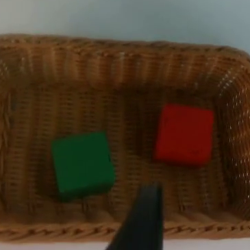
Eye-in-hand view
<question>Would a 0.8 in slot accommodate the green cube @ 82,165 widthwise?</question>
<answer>No</answer>
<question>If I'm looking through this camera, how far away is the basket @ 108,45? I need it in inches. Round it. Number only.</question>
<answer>17</answer>
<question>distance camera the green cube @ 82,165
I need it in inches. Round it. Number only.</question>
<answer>15</answer>
